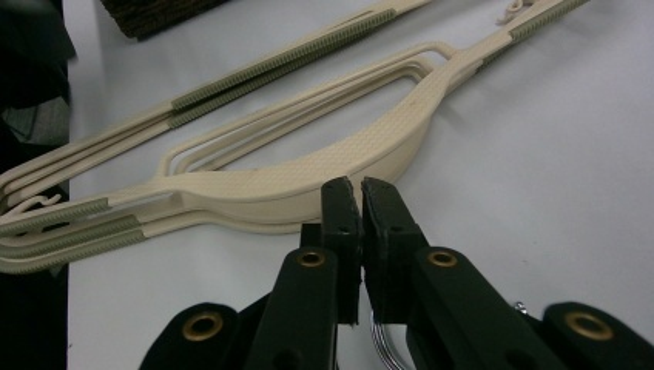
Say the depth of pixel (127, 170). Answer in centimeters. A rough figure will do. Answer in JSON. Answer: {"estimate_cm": 21}
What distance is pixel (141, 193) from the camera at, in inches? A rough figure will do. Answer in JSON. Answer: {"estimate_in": 6}
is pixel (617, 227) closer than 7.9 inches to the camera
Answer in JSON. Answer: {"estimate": true}
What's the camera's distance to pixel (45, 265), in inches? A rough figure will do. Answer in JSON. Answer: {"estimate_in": 7}
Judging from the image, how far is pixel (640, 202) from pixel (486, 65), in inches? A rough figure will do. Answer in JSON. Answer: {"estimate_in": 4}
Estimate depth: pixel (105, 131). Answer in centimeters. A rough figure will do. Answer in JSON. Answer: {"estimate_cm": 22}
